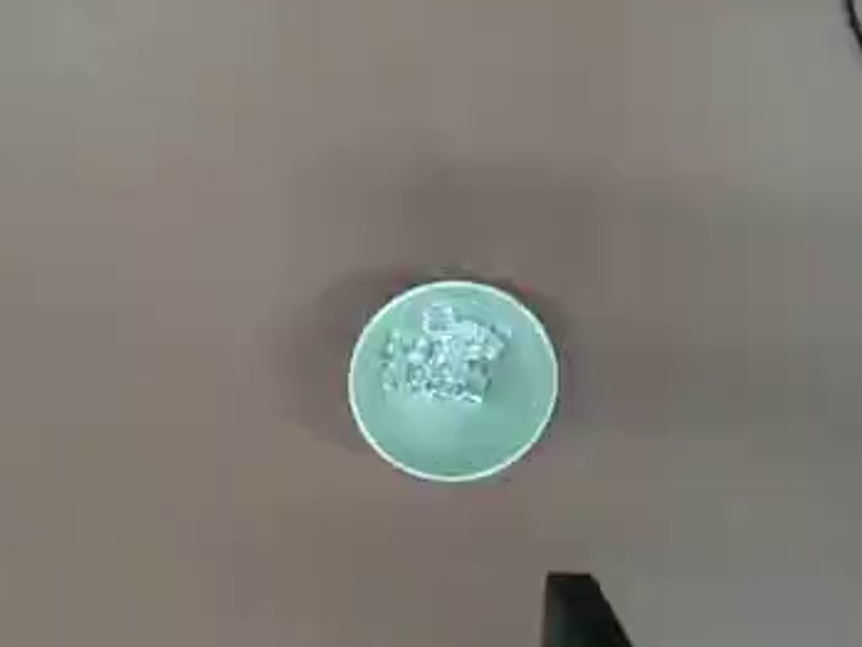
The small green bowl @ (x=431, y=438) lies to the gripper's right.
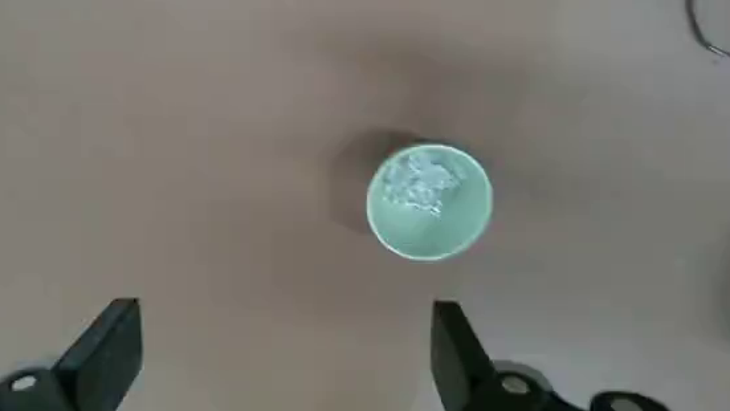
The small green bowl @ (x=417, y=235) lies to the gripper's right.
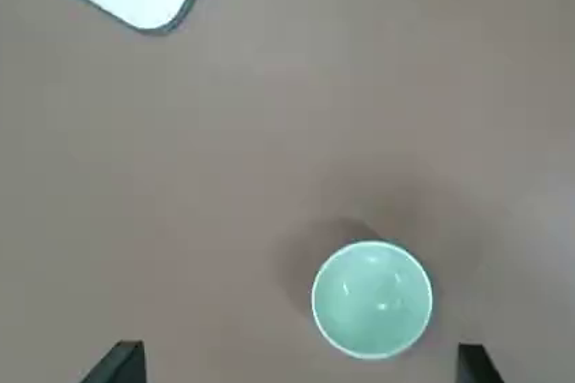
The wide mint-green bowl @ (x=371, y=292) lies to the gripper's right.
